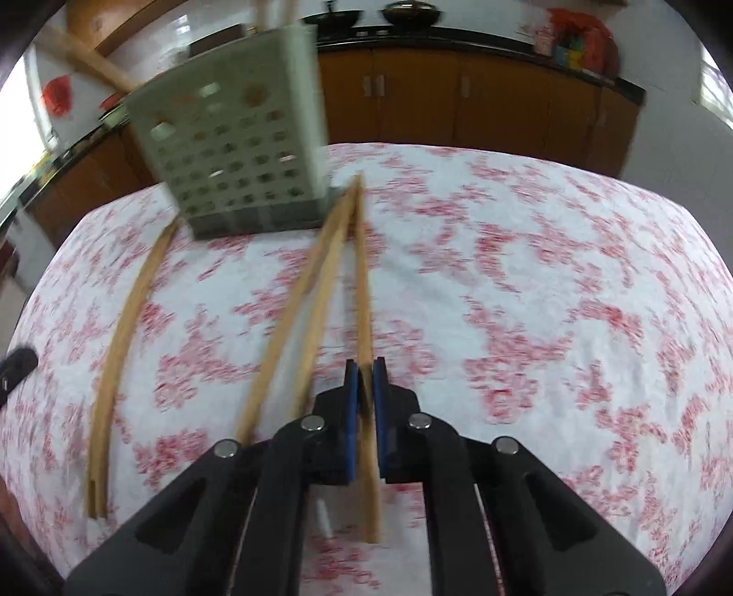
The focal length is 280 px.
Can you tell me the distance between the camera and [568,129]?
0.973 m

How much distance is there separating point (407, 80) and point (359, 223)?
1.175 meters

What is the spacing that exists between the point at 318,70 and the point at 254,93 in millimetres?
1183

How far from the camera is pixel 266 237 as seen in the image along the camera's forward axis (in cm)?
19.9

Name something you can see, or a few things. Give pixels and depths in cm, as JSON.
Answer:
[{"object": "holder", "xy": [238, 151], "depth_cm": 14.9}, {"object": "cloth", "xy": [527, 275], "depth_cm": 16.1}]

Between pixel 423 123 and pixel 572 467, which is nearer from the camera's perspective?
pixel 572 467

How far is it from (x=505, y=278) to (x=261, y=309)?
0.491ft

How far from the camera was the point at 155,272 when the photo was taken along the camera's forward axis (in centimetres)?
18.9

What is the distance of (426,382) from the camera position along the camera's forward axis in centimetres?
12.5

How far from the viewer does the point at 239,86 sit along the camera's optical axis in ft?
0.366

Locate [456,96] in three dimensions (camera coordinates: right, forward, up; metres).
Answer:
(0.407, 0.974, 0.911)

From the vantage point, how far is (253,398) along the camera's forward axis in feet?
0.404

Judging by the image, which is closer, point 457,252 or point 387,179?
point 457,252

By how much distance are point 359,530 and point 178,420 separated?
107mm

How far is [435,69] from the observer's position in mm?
882

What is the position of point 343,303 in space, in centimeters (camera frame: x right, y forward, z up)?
(-1.2, 15.7, -0.2)

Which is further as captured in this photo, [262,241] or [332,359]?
[262,241]

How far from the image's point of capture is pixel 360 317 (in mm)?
147
